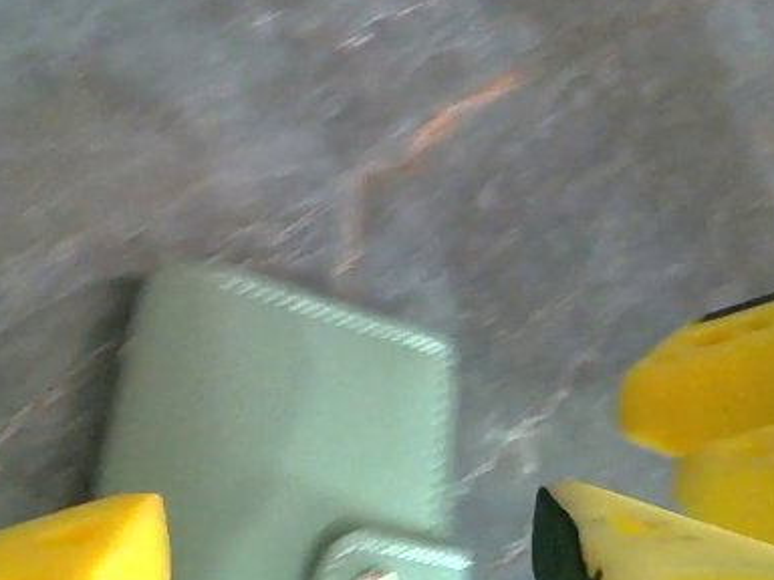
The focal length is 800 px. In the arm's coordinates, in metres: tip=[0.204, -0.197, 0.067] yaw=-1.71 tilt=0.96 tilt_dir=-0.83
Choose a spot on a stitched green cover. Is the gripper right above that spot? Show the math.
Stitched green cover: at (283, 413)
Where the gripper would land: (167, 501)
Gap right in the image ≈ 0.021 m
Gap up in the image ≈ 0.014 m
Image right, in the arm's axes = (cos(yaw), sin(yaw)) = (cos(-1.71), sin(-1.71)) = (-0.139, -0.990)
Image up, in the arm's axes = (-sin(yaw), cos(yaw)) = (0.990, -0.139)
Move = gap right × image right + gap up × image up = 0.021 × (-0.139, -0.990) + 0.014 × (0.990, -0.139) = (0.011, -0.023) m
New position = tip + move = (0.204, -0.197) + (0.011, -0.023) = (0.215, -0.220) m
Length of the move = √(0.011² + (-0.023)²) = 0.025 m
Lined up (within 0.02 m)? 0.025 ≥ 0.02, so no
